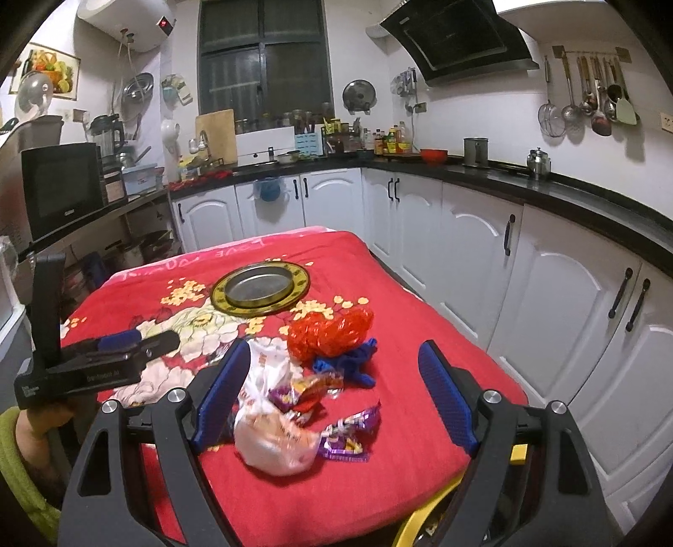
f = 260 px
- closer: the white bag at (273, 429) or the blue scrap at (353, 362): The white bag
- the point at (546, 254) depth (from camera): 51.7 cm
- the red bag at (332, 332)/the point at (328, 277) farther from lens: The point at (328, 277)
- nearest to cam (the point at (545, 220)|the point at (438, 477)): The point at (438, 477)
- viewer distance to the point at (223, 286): 49.5 cm
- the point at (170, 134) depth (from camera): 140.2 cm
